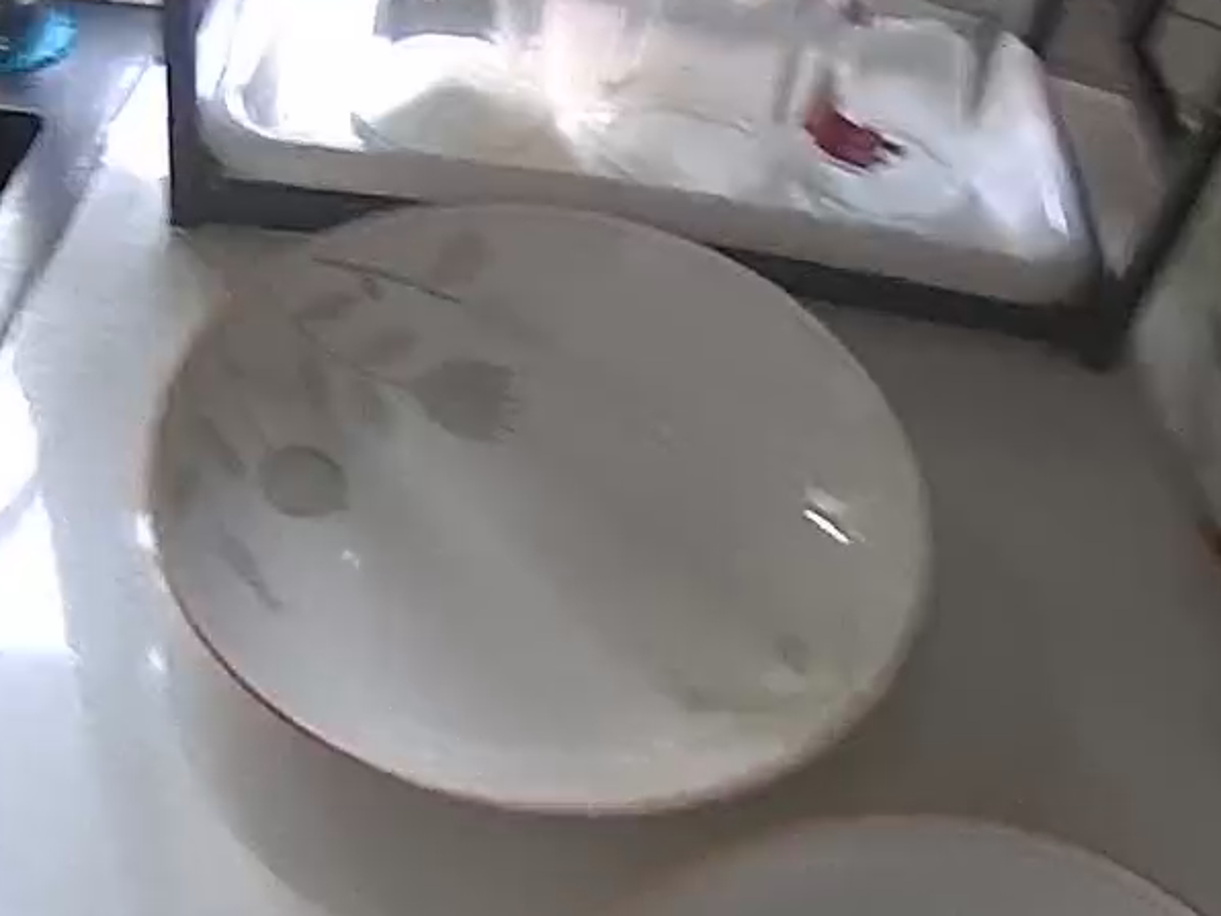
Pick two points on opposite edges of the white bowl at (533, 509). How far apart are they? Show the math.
Physical size ≈ 18.5 cm
Opposite edges: (152, 461), (926, 558)
Size in the image = √((926 - 152)² + (558 - 461)²) = 780 px
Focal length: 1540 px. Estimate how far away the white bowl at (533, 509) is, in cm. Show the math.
Depth = focal length × physical size / size in the image = 1540 × 18.5 / 780 = 36.5 cm
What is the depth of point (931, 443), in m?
0.436
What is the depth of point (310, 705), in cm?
33.5
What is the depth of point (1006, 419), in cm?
44.9
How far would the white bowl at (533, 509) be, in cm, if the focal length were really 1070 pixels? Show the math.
Depth = focal length × physical size / size in the image = 1070 × 18.5 / 780 = 25.4 cm
